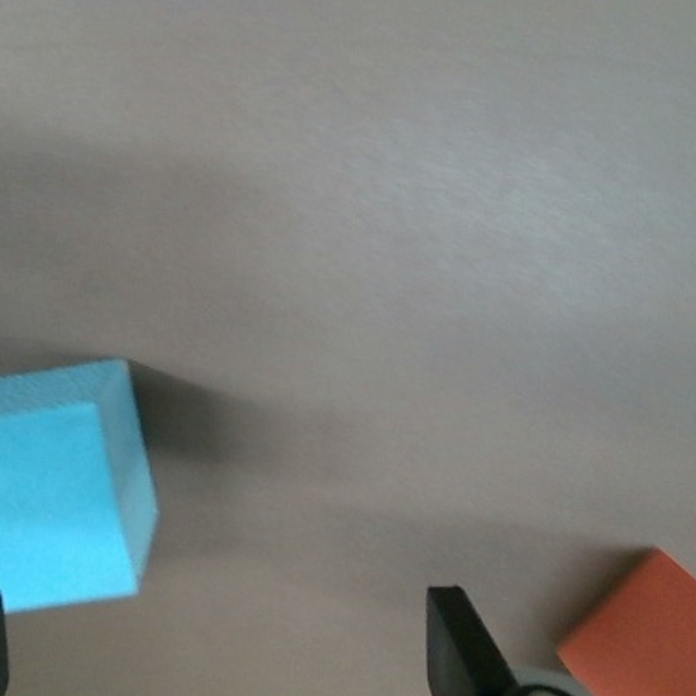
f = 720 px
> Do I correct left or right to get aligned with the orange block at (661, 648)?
The answer is right.
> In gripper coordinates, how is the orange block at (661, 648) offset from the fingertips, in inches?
It's 5.9 in right, 2.3 in down and 3.1 in forward.
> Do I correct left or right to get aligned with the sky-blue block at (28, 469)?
The answer is left.
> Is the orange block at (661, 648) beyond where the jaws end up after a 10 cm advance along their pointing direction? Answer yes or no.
No
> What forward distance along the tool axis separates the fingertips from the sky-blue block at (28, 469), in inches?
Around 1.5 in forward.
